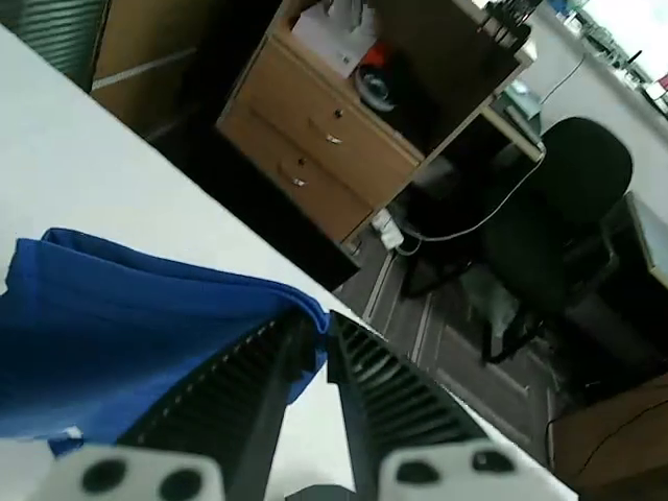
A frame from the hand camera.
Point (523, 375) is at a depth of two hundred three centimetres.
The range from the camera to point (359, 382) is ten centimetres.
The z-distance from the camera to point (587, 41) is two hundred twenty-two centimetres.
